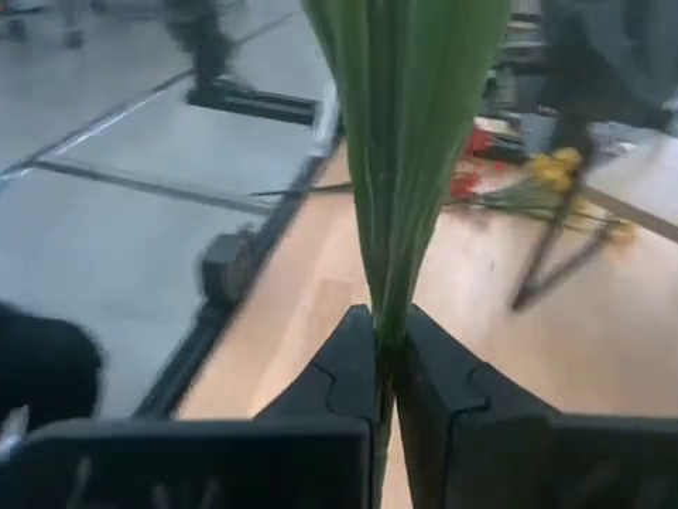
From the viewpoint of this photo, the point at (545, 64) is 30 cm away.
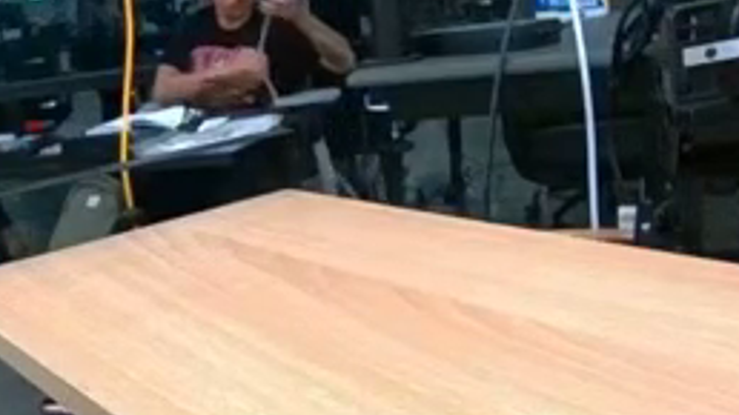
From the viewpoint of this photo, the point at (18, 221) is 323 cm away.
